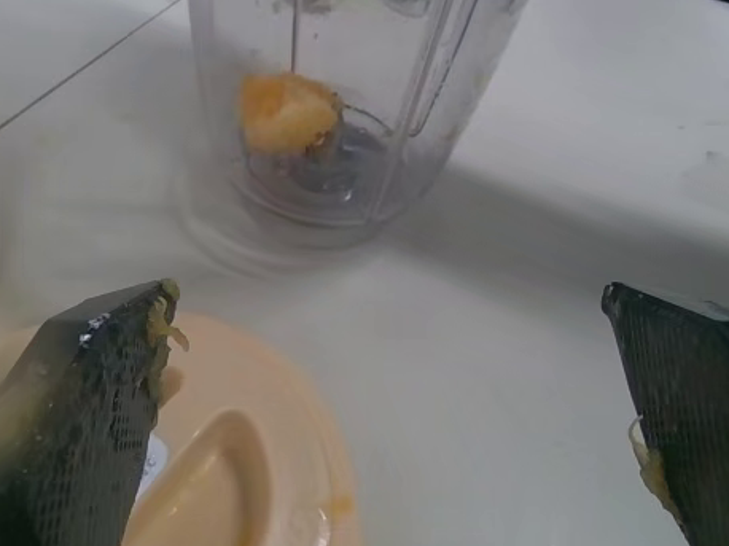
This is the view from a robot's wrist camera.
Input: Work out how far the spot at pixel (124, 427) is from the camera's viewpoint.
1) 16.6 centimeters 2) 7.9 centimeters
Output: 2
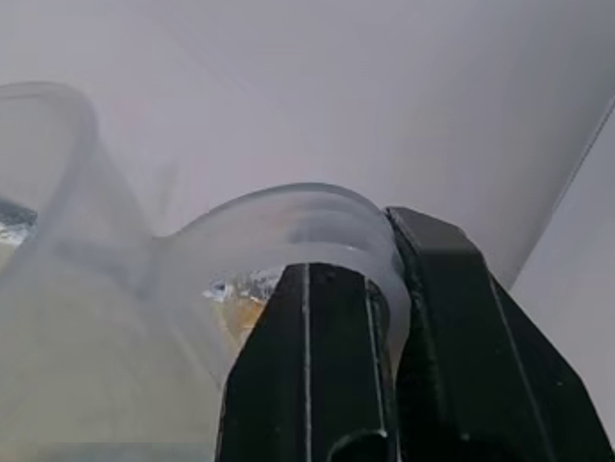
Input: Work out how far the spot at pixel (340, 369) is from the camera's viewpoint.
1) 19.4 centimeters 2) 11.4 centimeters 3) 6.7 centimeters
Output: 3
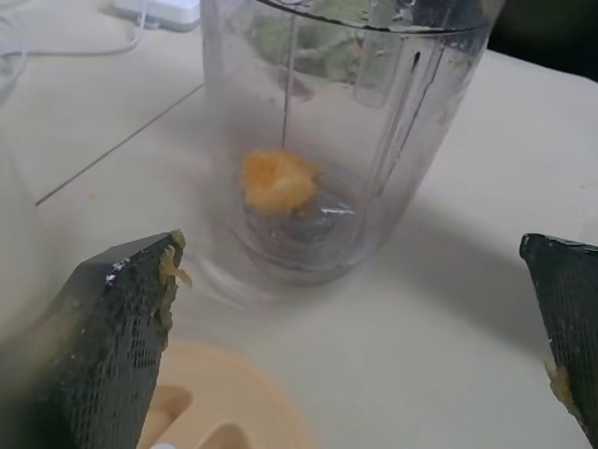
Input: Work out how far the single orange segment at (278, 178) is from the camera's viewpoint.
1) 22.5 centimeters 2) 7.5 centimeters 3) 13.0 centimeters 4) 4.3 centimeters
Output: 1
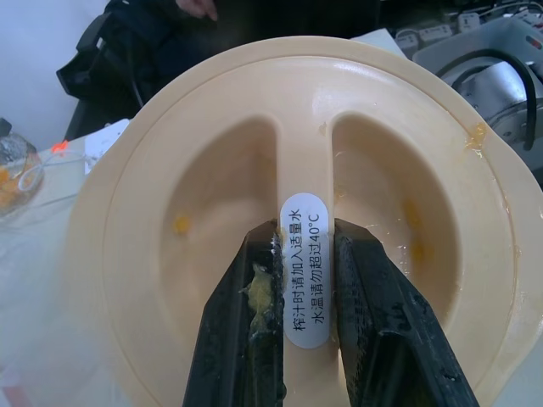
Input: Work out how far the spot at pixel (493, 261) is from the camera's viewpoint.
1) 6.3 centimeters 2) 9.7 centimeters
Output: 2
